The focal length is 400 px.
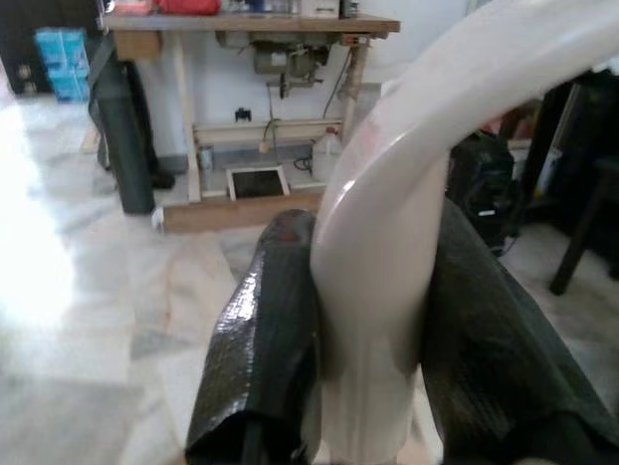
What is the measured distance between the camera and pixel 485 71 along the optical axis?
8.0 cm

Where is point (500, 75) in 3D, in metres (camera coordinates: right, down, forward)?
(0.038, -0.031, 0.079)

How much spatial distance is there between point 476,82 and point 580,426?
7.1 centimetres

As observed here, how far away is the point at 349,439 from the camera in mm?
90

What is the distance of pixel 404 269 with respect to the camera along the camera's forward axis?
0.205 feet

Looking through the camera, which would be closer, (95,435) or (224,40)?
(95,435)

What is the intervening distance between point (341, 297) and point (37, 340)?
120.7 cm

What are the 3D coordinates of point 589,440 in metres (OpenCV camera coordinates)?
(0.054, 0.040, 0.078)

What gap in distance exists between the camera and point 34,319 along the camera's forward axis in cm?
107.6

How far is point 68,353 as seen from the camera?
984 millimetres

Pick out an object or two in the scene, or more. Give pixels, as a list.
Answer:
- work table [250,24]

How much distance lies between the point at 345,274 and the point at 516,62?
2.10 inches

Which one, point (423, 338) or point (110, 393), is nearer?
point (423, 338)

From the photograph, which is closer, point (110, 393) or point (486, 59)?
point (486, 59)

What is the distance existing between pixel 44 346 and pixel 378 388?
117.3 cm

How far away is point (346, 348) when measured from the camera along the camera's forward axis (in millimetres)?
72

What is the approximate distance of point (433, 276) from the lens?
0.07m

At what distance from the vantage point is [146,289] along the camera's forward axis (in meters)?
1.19
